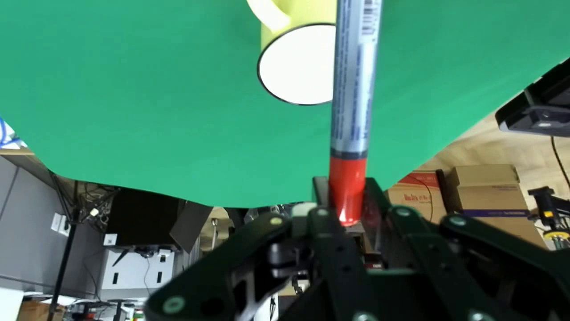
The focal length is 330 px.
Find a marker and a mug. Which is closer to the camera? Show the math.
Marker: pixel (347, 127), depth ≈ 13.9 cm
Mug: pixel (295, 61), depth ≈ 26.1 cm
Depths: 13.9 < 26.1
Answer: marker
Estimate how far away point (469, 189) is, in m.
2.471
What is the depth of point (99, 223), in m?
2.408
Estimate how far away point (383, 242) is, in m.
0.134
